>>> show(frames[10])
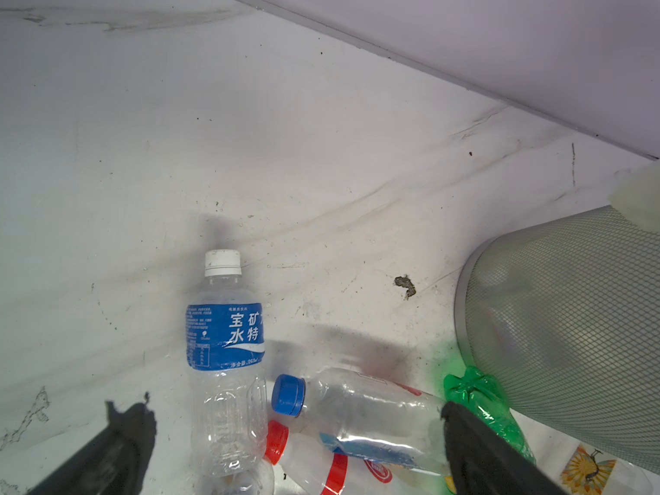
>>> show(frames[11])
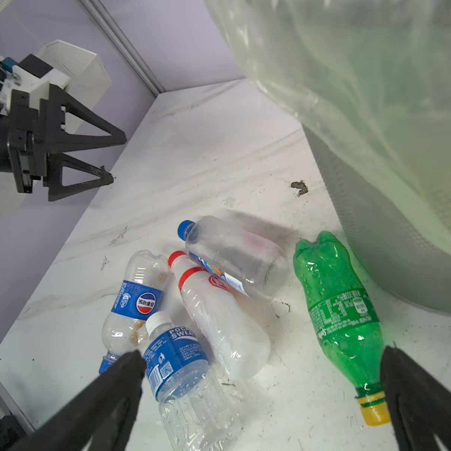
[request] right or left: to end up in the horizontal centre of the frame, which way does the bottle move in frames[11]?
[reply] left
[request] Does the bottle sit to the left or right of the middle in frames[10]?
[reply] left
